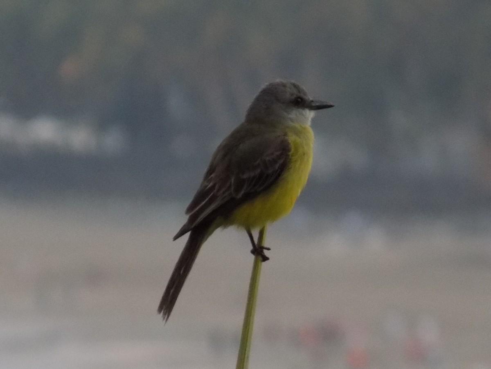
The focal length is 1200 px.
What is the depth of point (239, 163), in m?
0.848
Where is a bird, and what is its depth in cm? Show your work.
Pixel: (251, 176)
Edge pixels: (159, 312), (306, 93)
Size in pixels = sqrt((306 - 159)^2 + (312 - 93)^2) = 264 px
Real size ≈ 19.2 cm
Depth = focal length * real size / size in pixels = 1200 * 19.2 / 264 = 87.3 cm
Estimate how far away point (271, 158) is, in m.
0.872
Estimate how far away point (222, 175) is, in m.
0.841
